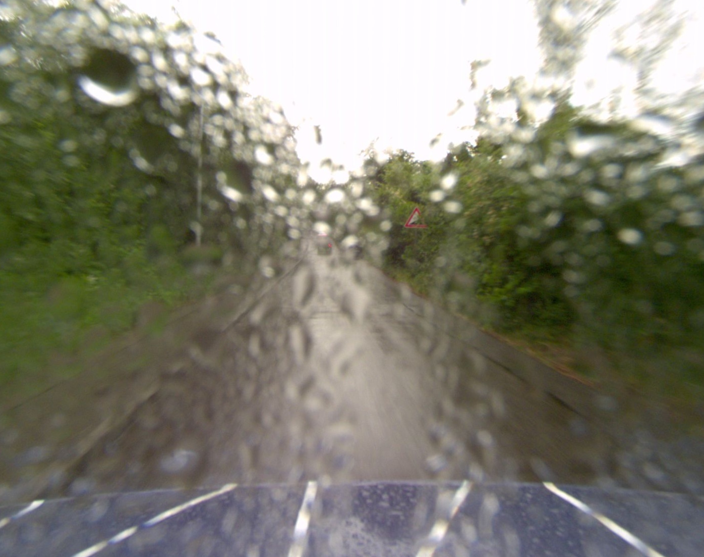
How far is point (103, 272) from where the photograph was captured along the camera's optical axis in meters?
8.60

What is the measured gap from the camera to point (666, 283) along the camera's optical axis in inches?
187

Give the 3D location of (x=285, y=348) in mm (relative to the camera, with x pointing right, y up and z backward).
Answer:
(-1119, -1116, -7407)

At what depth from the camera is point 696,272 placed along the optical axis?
435cm

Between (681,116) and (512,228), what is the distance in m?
2.51

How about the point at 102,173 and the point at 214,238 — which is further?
the point at 214,238

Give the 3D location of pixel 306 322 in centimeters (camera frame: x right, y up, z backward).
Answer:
(-103, -93, -979)

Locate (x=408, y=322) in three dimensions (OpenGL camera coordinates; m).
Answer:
(1.13, -0.90, -9.93)

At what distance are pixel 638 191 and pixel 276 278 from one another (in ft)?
53.8

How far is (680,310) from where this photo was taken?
534cm

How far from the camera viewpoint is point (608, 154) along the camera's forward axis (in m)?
5.55

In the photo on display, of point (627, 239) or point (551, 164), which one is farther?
point (551, 164)

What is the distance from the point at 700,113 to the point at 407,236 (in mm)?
12307

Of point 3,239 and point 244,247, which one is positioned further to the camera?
point 244,247

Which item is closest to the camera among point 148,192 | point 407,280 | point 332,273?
point 148,192

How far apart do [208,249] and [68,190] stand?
7.37m

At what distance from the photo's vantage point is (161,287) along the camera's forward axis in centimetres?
1027

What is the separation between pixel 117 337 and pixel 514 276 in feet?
21.4

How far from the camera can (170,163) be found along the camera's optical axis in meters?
12.4

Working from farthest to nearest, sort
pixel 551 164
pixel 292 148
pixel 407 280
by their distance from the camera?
pixel 292 148 > pixel 407 280 > pixel 551 164

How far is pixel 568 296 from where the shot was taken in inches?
282

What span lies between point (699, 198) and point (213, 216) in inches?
665

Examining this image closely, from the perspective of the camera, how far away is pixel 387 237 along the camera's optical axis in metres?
20.9
